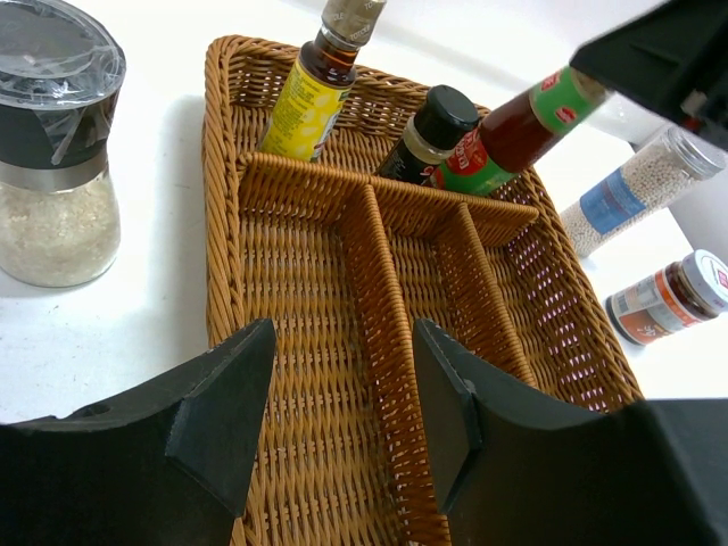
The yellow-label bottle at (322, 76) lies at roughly 25.6 centimeters from the camera.
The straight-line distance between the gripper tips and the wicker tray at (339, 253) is 18.4 centimeters.
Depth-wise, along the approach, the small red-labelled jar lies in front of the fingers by 16.0 centimeters.
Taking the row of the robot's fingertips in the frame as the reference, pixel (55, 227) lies above it.
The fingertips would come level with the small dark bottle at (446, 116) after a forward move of 18.5 centimeters.
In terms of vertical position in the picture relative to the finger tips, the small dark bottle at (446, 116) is further up.
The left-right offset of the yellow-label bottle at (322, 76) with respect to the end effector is 1.5 centimeters to the left.
